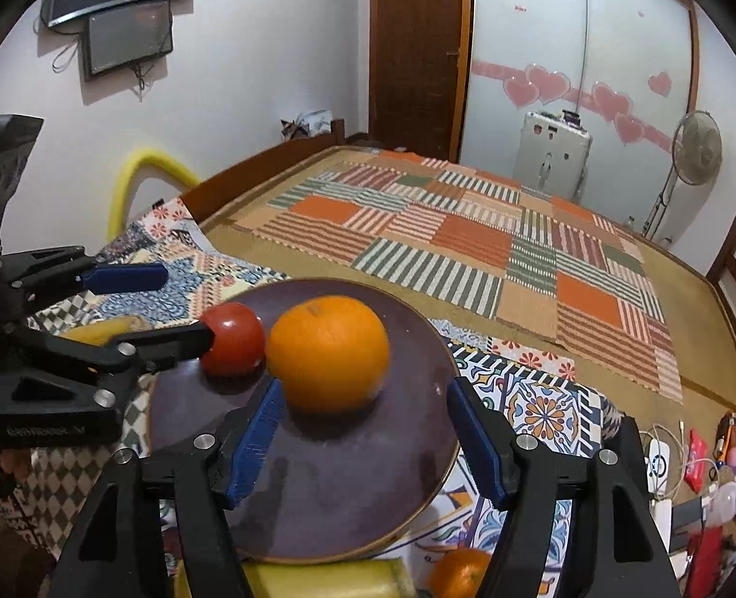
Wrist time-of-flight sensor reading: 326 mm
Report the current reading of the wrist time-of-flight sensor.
326 mm

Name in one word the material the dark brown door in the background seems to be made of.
Wood

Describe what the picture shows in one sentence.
A robot gripper with blue-tipped fingers is over a dark plate holding a red round fruit and an orange one, on a table covered with patterned cloths, with another gripper arm at the left.

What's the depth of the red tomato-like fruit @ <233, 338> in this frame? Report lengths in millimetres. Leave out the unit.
162

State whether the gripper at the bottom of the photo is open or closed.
It is open.

